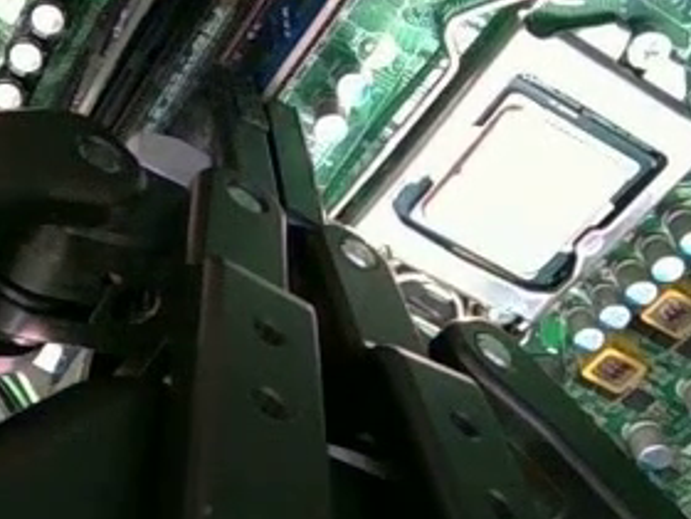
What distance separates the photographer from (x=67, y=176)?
0.355 ft

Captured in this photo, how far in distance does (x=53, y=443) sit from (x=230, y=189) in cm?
5.3

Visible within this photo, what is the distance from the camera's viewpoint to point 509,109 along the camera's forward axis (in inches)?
7.33

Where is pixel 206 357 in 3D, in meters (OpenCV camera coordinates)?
(-0.013, 0.009, 0.088)

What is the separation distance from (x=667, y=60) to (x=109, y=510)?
144mm

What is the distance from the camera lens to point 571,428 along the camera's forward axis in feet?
0.403

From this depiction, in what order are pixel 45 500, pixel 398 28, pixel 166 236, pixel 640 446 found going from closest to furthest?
pixel 45 500, pixel 166 236, pixel 398 28, pixel 640 446

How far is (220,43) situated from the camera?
0.175 m

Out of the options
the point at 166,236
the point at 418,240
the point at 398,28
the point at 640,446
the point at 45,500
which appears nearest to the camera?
the point at 45,500

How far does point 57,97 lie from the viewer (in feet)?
0.567

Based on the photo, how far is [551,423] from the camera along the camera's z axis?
0.122m

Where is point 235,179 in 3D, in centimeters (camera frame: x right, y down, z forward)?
(-1.4, -1.1, 12.8)

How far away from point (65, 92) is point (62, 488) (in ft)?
0.367

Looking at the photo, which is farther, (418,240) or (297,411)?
(418,240)

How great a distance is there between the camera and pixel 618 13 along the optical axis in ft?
0.594

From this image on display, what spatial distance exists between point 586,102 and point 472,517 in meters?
0.114

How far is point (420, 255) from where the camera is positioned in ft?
0.671

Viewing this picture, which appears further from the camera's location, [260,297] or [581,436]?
[581,436]

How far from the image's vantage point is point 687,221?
0.204m

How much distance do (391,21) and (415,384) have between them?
0.307 ft

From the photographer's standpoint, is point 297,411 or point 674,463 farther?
point 674,463

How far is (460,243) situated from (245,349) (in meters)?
0.116

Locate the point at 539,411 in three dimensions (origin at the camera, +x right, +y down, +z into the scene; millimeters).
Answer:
(22, 18, 123)
